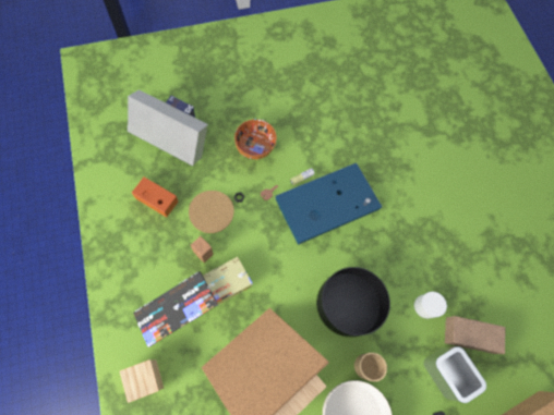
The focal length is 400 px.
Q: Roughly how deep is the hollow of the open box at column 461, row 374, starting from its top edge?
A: About 4 centimetres.
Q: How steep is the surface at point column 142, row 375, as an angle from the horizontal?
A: About 0 degrees.
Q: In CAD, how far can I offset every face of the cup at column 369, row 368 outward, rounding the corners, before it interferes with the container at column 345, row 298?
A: About 3 centimetres.
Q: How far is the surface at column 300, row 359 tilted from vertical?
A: About 45 degrees.
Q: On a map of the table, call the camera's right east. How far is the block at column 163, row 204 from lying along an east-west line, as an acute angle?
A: About 30 degrees.
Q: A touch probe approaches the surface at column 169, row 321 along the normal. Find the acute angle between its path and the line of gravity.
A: About 17 degrees.
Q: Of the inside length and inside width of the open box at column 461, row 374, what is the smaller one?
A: About 4 centimetres.
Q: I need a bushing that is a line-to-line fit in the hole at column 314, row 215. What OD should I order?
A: About 2 centimetres.
